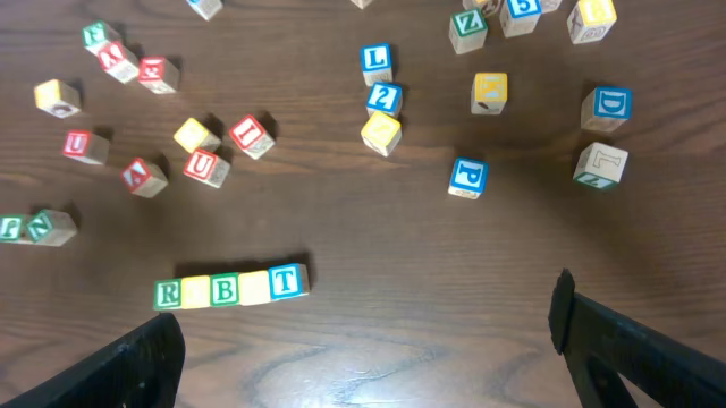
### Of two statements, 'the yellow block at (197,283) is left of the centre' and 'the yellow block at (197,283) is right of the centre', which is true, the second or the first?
the first

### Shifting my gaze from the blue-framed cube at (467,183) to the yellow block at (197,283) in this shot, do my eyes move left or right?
left

